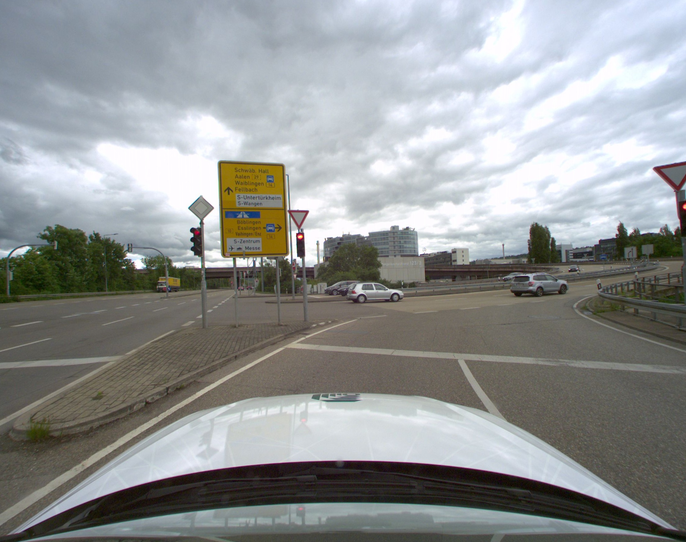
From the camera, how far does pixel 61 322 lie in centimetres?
1236

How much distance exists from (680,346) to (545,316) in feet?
17.7

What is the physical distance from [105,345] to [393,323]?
8.51m

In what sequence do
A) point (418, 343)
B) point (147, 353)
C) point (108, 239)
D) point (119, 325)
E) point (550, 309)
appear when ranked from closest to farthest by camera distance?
point (147, 353)
point (418, 343)
point (119, 325)
point (550, 309)
point (108, 239)

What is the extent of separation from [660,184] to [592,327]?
13.5ft

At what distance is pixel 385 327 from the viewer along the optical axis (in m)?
9.65

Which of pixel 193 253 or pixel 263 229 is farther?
pixel 263 229

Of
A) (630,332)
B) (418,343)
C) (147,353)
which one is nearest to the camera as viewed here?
(147,353)

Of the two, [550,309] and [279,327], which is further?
[550,309]

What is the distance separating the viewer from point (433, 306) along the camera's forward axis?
17.2 meters

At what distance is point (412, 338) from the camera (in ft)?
25.0

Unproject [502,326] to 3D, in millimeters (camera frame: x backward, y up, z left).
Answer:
(-9499, -1722, -4989)

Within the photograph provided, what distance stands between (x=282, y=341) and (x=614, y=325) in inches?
395

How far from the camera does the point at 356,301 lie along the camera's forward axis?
20789mm

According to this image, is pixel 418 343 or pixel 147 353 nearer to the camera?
pixel 147 353

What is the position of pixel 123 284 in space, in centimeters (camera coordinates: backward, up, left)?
(-6080, -289, 4646)

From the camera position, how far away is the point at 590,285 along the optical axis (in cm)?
2970

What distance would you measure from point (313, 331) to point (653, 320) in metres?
10.4

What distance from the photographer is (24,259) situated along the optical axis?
35292 millimetres

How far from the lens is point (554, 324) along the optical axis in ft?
31.9

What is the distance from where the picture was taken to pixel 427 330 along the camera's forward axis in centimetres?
895

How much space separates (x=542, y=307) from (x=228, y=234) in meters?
14.9

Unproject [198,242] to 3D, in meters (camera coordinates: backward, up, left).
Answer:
(-9.43, 0.90, 4.70)
